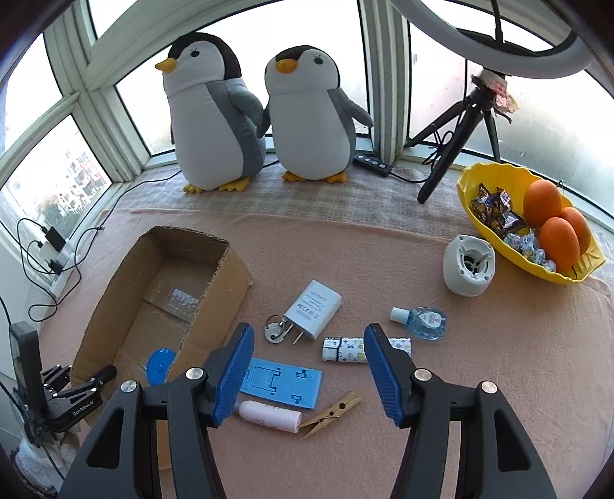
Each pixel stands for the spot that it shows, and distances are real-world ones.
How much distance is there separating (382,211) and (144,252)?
1.103 ft

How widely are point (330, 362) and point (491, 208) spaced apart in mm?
278

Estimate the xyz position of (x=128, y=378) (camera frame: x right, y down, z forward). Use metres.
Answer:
(-0.231, 0.143, 0.214)

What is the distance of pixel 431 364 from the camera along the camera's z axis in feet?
0.621

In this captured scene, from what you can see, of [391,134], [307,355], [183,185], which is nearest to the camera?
[307,355]

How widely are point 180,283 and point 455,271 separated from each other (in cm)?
32.0

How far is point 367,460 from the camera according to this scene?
0.494 feet

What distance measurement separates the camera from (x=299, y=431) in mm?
176

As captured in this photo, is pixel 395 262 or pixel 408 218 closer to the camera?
pixel 395 262

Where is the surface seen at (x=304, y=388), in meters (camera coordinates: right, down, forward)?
(-0.003, 0.108, 0.192)

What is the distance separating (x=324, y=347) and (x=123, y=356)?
272mm

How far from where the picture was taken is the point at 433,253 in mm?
255

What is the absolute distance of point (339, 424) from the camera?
17.5cm

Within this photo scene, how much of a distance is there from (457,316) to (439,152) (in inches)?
8.84

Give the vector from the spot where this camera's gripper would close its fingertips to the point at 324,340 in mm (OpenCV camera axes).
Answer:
(15, 34, 92)

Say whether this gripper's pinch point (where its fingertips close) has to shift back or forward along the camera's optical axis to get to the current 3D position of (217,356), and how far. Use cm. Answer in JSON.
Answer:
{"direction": "back", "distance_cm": 4.3}

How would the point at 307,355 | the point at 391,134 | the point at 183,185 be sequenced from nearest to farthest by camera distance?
the point at 307,355
the point at 391,134
the point at 183,185

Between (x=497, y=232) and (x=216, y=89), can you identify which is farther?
(x=216, y=89)

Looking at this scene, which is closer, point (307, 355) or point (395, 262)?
point (307, 355)

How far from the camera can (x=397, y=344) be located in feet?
0.648

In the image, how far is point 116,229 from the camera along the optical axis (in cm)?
41.4

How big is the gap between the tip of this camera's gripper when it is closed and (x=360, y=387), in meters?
0.106

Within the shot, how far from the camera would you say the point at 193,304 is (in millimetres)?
257

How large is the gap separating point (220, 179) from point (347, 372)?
35.8 cm

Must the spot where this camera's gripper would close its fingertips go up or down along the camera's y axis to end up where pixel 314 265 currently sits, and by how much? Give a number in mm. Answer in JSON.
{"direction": "up", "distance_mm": 39}

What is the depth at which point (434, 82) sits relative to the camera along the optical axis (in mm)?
249

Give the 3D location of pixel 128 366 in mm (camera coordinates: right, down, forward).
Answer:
(-236, 130, 224)
